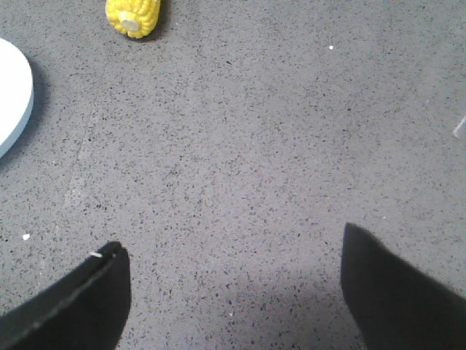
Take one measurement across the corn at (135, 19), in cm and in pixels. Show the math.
Actual span ≈ 4.8 cm
Edge pixels: (108, 19), (157, 19)
Span in pixels = 157 - 108 = 49 px
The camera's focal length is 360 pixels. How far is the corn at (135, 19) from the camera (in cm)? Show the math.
Depth = focal length * actual span / span in pixels = 360 * 4.8 / 49 = 35.3 cm
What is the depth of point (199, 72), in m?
0.357
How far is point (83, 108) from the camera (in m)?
0.336
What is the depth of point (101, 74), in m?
0.357
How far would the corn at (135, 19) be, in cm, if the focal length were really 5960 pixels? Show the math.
Depth = focal length * actual span / span in pixels = 5960 * 4.8 / 49 = 583.8 cm
